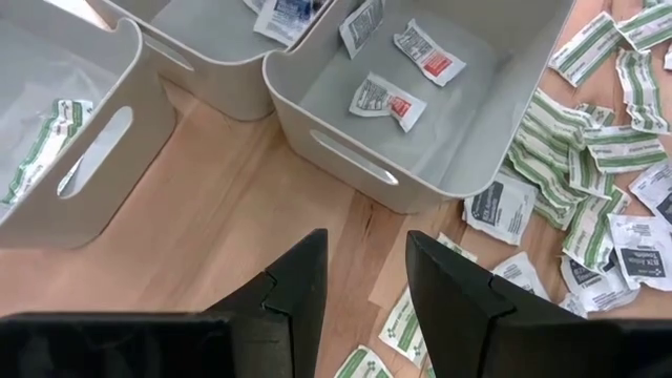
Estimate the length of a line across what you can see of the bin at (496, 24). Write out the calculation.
Physical size ≈ 14.3 cm
Edges: (276, 106), (526, 106)
Size in pixels = 526 − 276 = 250 px
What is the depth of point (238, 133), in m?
0.25
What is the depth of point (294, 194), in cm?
24.5
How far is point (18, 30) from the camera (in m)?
0.25
